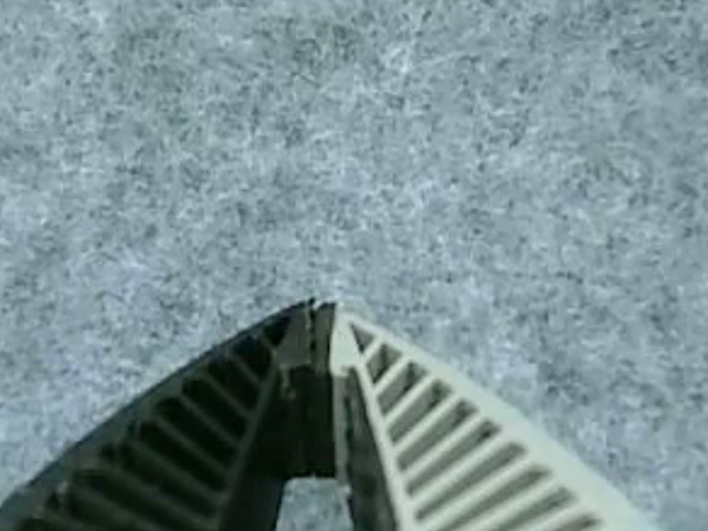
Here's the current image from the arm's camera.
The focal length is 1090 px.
nearer to lens (pixel 558,483 / pixel 144,64):
Pixel 558,483
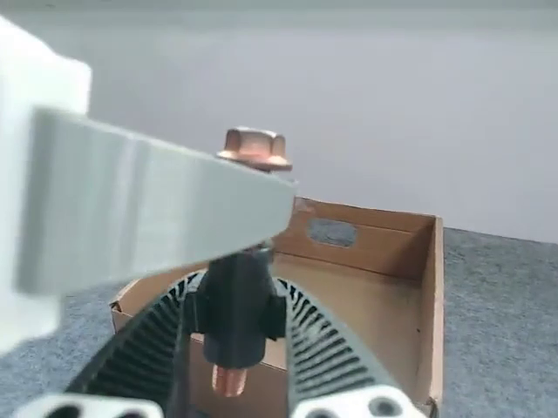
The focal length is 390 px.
nearer to lens (pixel 336,15 / pixel 482,311):
Pixel 482,311
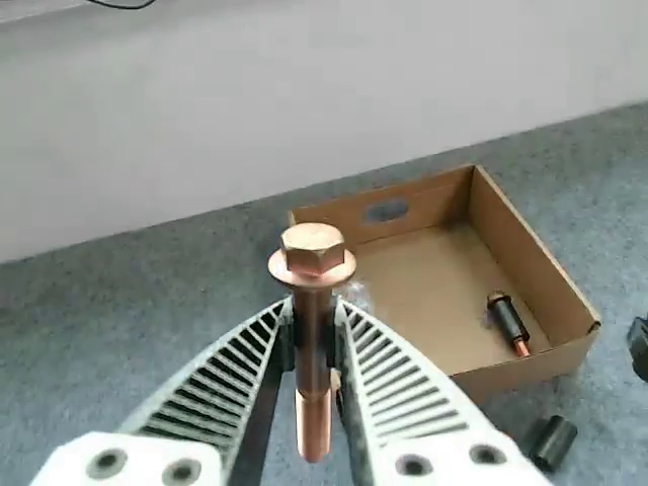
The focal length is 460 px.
nearer to lens (pixel 151,379 / pixel 233,132):
Pixel 151,379
